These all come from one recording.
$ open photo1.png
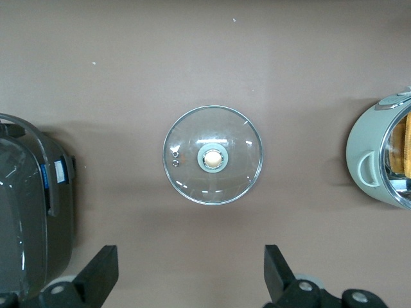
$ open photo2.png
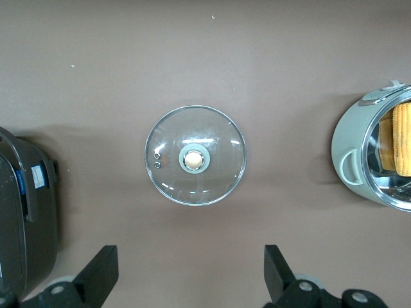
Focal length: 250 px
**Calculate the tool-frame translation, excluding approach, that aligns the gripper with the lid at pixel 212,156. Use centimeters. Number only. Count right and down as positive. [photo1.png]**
(+2.1, -3.0)

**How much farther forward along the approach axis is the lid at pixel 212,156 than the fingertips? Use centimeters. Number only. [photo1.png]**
38.6

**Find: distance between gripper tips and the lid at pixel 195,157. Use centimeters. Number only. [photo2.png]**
37.9

